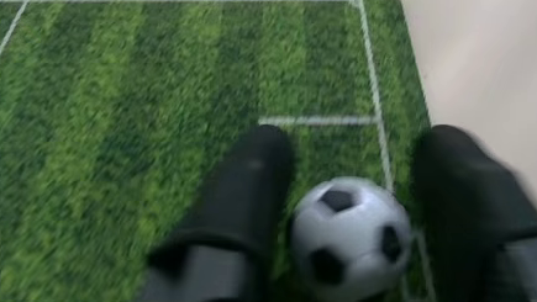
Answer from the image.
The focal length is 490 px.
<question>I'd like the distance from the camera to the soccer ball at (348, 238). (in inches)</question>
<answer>3.1in, roughly.</answer>
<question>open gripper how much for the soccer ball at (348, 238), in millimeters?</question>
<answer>21mm</answer>
